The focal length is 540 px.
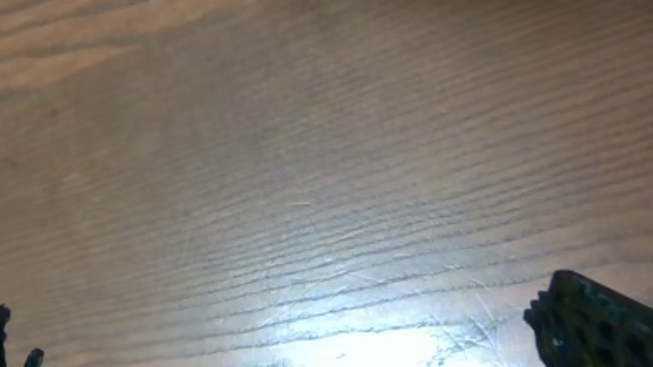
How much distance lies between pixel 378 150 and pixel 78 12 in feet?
0.564

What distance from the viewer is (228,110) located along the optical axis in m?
0.266

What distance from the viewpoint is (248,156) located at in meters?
0.268

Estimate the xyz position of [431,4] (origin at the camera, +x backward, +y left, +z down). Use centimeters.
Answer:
(-25.2, -4.8, -8.3)

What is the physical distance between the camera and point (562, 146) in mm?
255

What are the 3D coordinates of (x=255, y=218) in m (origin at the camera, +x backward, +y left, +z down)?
(-0.271, 0.036, 0.017)

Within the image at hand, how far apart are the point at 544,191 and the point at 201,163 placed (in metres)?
0.161

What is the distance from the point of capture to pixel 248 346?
0.916ft

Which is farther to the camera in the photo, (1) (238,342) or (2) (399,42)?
(1) (238,342)

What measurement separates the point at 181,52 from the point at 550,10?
0.173 m

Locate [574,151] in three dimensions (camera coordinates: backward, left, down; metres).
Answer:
(-0.255, -0.108, -0.015)

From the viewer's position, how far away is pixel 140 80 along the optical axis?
0.268 metres

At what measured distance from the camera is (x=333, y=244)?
269 mm

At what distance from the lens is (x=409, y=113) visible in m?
0.259

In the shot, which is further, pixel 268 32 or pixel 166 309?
pixel 166 309

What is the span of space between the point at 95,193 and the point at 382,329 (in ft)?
0.535

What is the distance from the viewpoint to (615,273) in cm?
26.0

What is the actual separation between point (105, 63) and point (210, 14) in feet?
0.206

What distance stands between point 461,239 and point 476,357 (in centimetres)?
5.6

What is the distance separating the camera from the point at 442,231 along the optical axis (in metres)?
0.264

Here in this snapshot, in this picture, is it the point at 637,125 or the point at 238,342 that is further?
the point at 238,342
